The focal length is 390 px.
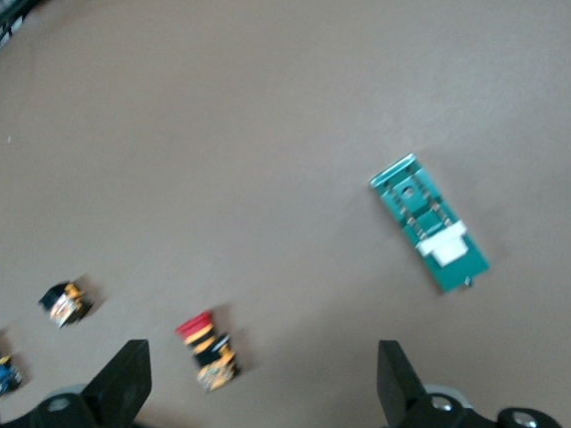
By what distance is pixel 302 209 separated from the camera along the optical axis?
1.288 feet

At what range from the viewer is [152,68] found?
0.442 metres

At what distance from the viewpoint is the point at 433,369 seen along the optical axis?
0.357m

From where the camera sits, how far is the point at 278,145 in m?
0.399

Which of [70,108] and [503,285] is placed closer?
[503,285]

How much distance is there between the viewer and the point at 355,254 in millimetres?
377

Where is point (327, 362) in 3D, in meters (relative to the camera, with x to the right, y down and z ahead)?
(0.043, 0.150, 0.386)

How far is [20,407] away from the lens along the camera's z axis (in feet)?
1.661

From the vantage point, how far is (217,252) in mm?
421

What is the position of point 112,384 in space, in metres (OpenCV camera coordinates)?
(-0.053, 0.053, 0.119)

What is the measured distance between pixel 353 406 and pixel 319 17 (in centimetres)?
38.9

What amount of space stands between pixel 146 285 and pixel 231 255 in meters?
0.113

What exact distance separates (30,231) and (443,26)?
0.529 metres

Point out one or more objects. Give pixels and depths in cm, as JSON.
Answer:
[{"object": "load switch", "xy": [430, 222], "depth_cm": 32.4}]

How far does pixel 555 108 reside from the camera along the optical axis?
32.6 centimetres

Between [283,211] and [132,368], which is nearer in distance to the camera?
[132,368]

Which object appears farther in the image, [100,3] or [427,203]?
[100,3]

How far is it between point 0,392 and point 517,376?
0.585 metres
